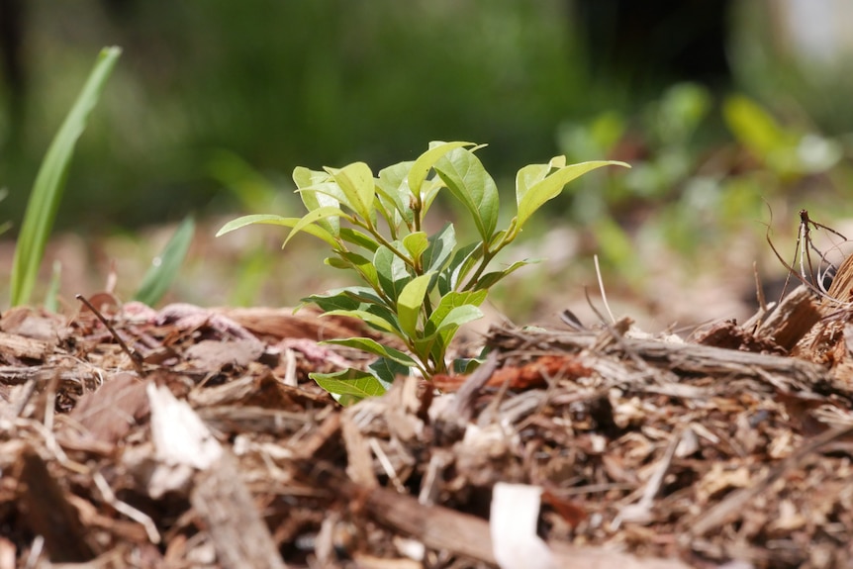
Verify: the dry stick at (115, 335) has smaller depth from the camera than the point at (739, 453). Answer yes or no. no
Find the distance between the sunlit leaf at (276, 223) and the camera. 50.4 cm
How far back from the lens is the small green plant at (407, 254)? 51.0 cm
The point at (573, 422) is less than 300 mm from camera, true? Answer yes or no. no
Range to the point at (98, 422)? 47.9 cm
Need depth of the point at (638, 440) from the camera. 47.1 cm
